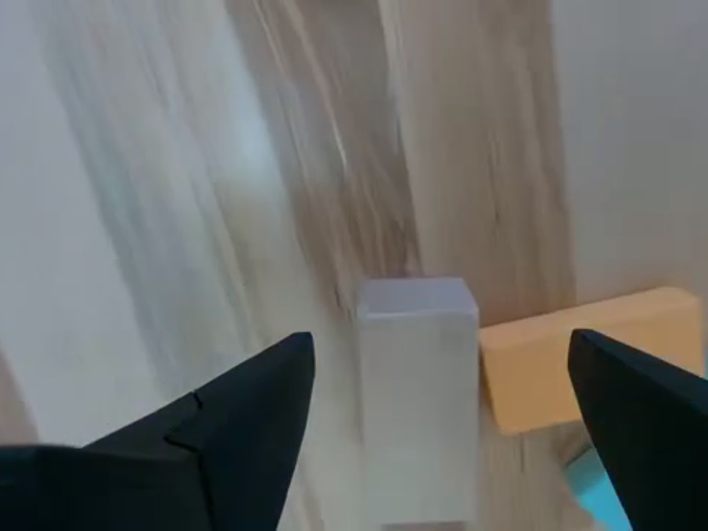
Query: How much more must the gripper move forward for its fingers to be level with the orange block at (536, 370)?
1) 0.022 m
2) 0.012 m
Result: 1
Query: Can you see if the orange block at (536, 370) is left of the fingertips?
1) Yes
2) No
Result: 2
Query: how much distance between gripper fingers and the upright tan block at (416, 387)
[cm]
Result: 1.8 cm
